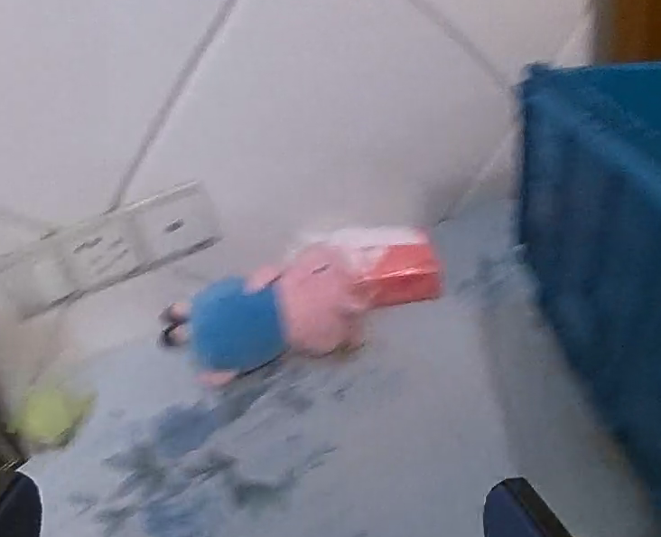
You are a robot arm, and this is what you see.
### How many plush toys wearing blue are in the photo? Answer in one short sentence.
There is one plush toy wearing blue.

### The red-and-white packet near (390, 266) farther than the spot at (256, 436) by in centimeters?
Around 11.2 cm deeper.

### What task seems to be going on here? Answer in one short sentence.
The gripper seems to be getting ready to pick up something from the surface, perhaps to put it in the blue container.

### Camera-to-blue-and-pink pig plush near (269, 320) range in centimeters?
About 58.0 cm from the camera.

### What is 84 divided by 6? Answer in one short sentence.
84 divided by 6 is 14.

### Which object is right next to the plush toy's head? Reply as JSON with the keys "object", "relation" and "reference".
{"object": "red-and-white packet", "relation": "next to", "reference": "plush toy's head"}

